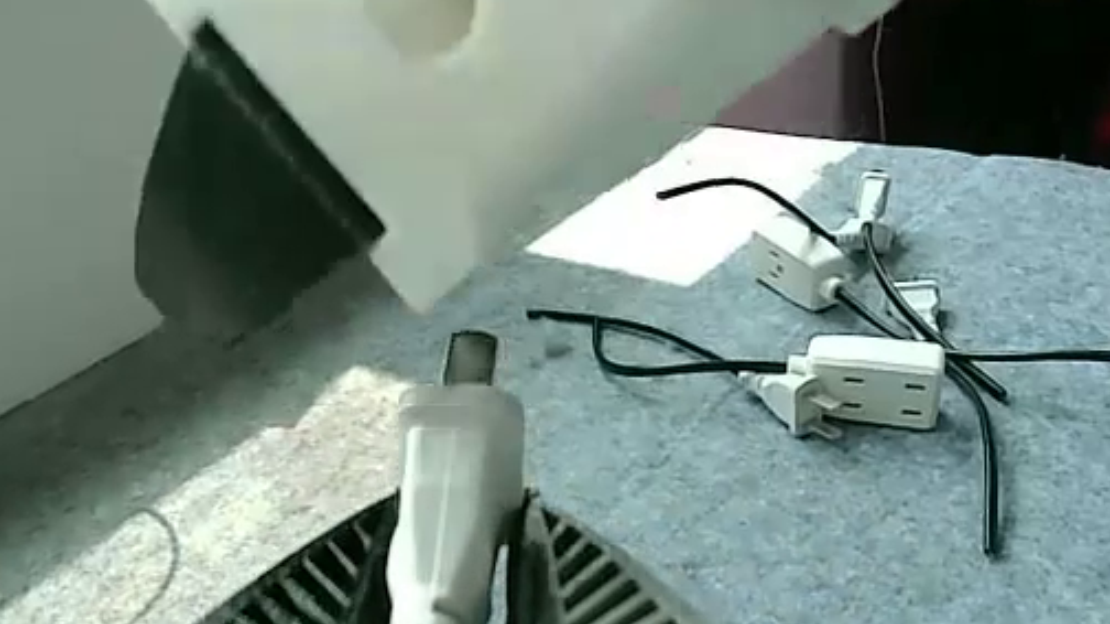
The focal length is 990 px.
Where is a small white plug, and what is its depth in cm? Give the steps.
Location: (804, 267)
Edges: (778, 291), (816, 235)
Size in the image = sqrt((816 - 778)^2 + (291 - 235)^2) = 68 px
Physical size: about 3.6 cm
Distance from the camera = focal length * physical size / size in the image = 990 * 3.6 / 68 = 52.4 cm
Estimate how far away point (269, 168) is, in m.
0.103
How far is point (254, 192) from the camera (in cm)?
10.6
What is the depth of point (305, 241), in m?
0.106
